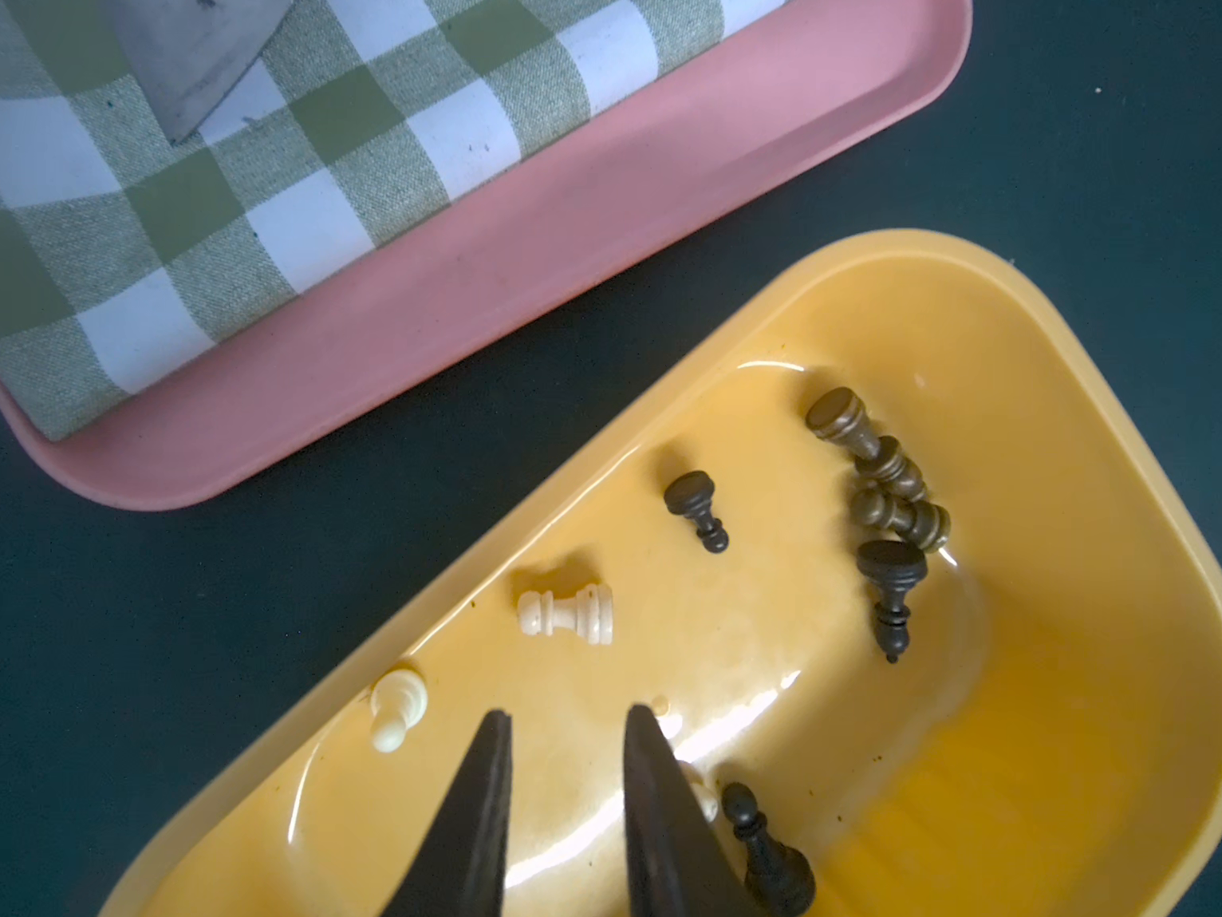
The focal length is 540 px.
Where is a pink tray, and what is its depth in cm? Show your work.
Position in the image: (552, 254)
Edge pixels: (17, 437), (961, 65)
Apparent size = sqrt((961 - 17)**2 + (437 - 65)**2) = 1015 px
Actual size ~ 28.5 cm
Distance = focal length * actual size / apparent size = 540 * 28.5 / 1015 = 15.2 cm
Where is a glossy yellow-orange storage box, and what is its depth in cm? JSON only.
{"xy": [1101, 444], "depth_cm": 12.4}
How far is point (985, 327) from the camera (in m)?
0.13
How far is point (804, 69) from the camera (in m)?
0.17
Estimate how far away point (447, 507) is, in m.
0.16
